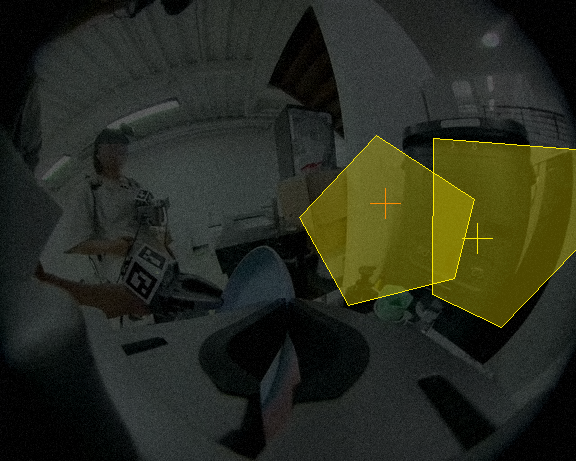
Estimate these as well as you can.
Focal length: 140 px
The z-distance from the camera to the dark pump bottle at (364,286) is 30 centimetres.
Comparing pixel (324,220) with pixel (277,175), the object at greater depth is pixel (277,175).
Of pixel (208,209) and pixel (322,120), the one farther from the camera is pixel (208,209).
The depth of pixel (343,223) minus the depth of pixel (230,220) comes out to -48 centimetres.
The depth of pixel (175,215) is 237 centimetres.
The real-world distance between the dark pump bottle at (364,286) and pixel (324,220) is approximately 42 centimetres.
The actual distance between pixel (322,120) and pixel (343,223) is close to 130 centimetres.
